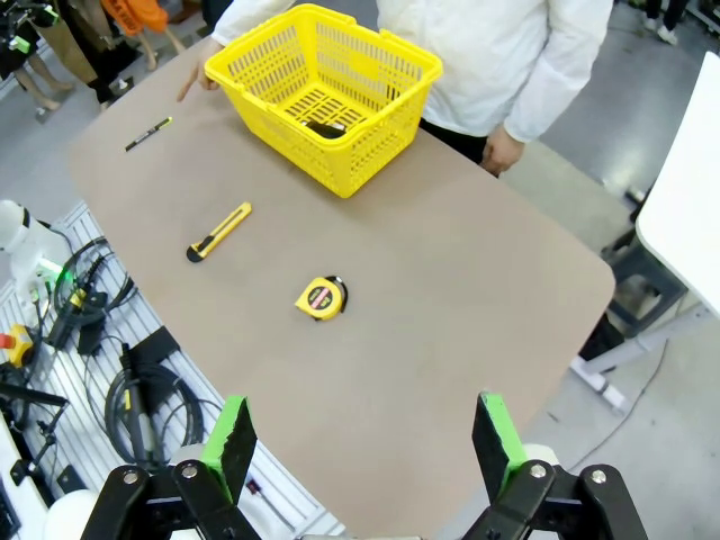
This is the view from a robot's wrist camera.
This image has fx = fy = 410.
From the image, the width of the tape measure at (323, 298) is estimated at 6.7 centimeters.
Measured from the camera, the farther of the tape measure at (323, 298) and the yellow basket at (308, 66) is the yellow basket.
